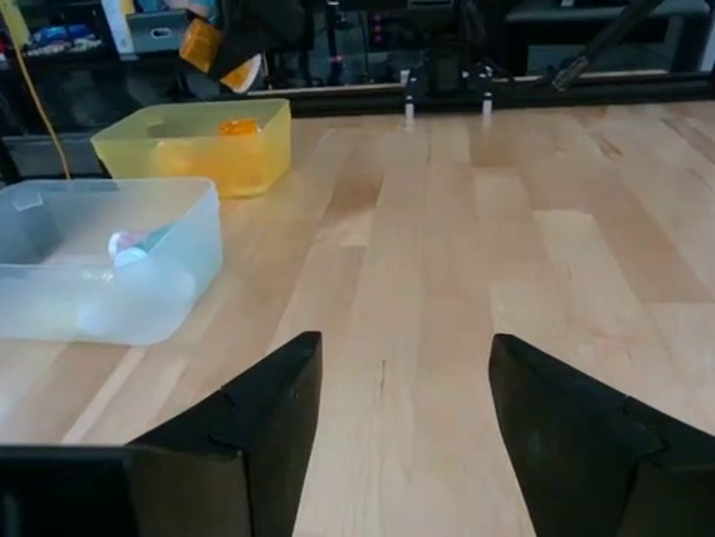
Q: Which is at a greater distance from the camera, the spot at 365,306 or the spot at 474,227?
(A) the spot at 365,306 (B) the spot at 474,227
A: (B)
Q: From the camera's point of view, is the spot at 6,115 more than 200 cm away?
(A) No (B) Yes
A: (B)
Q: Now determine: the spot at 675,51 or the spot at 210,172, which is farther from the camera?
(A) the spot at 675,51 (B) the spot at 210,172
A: (A)
